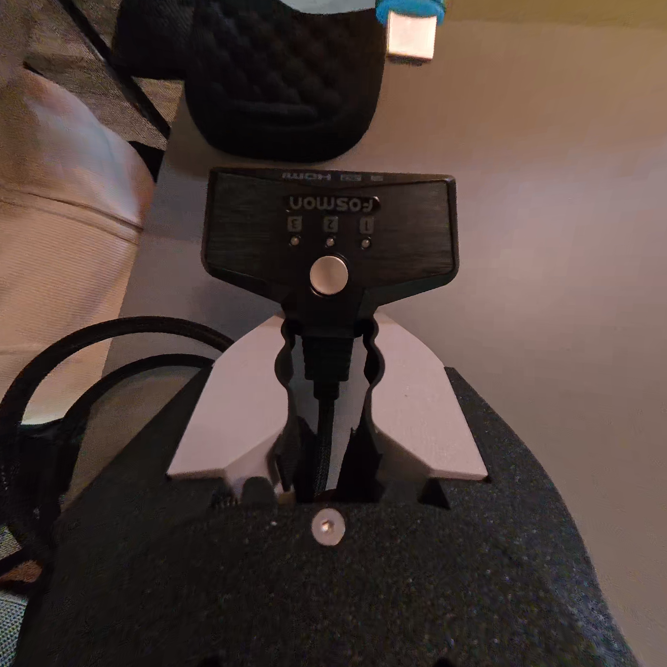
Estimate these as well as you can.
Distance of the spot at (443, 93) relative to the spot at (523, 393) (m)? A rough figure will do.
Around 0.20 m.
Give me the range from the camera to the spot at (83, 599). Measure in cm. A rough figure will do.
4 cm, roughly.
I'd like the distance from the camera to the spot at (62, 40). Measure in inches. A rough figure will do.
I'd say 42 in.
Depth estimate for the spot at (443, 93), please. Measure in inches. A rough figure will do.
7 in or so.
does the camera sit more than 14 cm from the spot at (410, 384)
No.
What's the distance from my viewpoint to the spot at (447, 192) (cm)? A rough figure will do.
Estimated at 10 cm.
